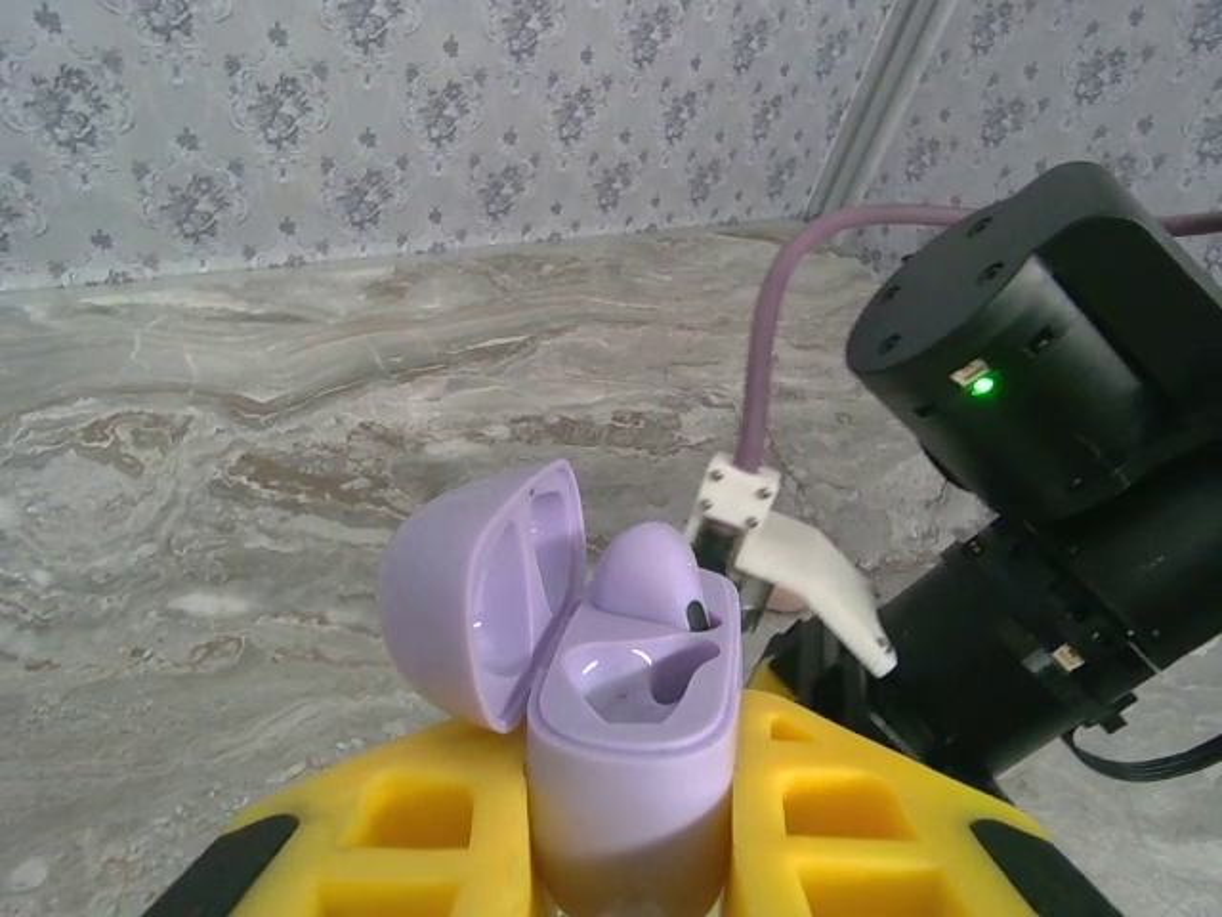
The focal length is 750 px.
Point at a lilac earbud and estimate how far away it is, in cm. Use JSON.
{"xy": [646, 577], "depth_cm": 8.8}
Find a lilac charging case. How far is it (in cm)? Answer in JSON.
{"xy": [621, 667], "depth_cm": 8.0}
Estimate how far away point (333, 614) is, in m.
0.348
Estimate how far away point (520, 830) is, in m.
0.062
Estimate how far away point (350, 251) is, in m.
0.584
